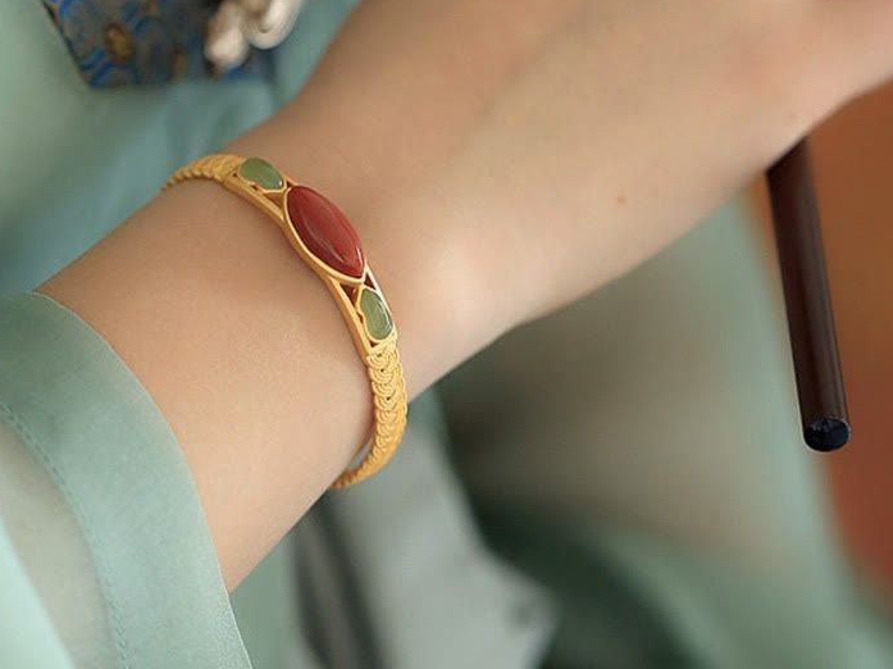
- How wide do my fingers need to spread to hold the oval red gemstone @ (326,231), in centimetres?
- Roughly 0.7 centimetres.
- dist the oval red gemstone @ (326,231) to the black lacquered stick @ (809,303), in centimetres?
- Roughly 7.4 centimetres.
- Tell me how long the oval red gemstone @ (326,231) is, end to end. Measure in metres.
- Roughly 0.017 metres.
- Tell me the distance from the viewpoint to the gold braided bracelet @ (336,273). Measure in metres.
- Roughly 0.303 metres.
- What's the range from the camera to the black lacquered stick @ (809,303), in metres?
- Roughly 0.306 metres.
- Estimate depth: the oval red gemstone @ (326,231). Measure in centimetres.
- Roughly 30.4 centimetres.
